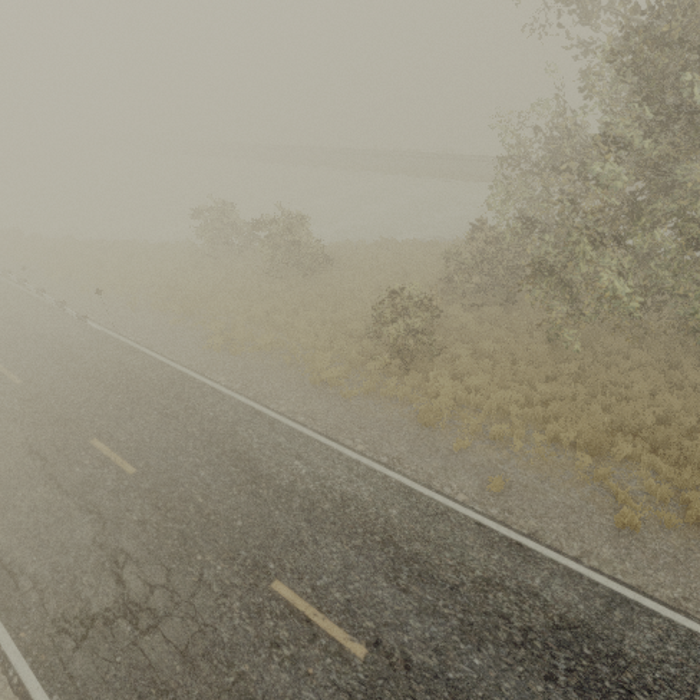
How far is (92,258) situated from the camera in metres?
27.0

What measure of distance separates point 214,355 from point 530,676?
13.5 metres

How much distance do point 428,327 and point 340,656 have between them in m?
10.9

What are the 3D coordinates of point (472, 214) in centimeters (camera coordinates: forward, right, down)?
(2889, 779, -853)

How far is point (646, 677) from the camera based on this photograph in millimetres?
6945

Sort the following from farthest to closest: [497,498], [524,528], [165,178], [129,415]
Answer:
[165,178] > [129,415] > [497,498] > [524,528]

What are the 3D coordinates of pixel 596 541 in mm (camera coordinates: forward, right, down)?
(9191, 5062, 3931)

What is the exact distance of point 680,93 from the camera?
30.3 feet

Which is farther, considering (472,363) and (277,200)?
(277,200)

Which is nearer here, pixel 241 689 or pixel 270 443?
pixel 241 689

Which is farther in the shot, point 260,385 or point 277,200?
point 277,200

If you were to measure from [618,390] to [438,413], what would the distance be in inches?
209

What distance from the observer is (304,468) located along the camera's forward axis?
11437 millimetres

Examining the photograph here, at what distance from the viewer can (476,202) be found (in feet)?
101

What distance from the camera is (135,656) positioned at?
8.08m

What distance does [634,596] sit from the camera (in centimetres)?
806

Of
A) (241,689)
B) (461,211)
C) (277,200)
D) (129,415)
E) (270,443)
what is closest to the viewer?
(241,689)

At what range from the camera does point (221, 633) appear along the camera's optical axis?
8210 mm

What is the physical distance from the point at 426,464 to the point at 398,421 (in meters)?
1.79
